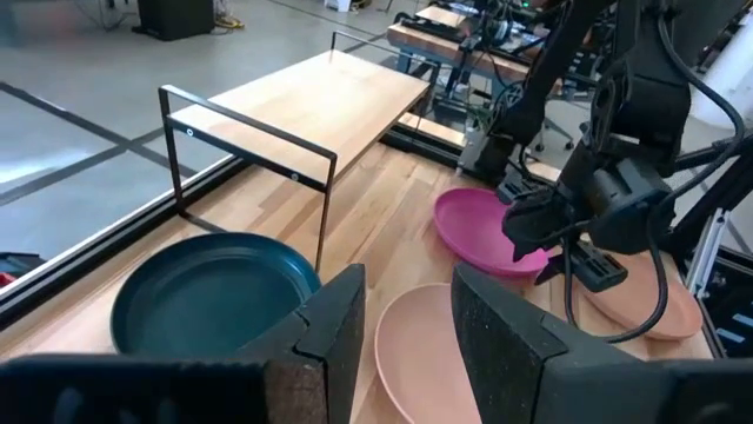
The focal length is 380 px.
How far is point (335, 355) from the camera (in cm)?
6.5
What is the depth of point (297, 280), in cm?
43.8
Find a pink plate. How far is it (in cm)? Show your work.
Pixel: (468, 210)
Edges: (444, 193), (527, 276)
Size in pixels = sqrt((527 - 444)**2 + (276 - 193)**2) = 117 px
True size ~ 19.2 cm
Depth = focal length * true size / size in pixels = 380 * 19.2 / 117 = 62.4 cm
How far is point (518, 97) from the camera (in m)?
0.649
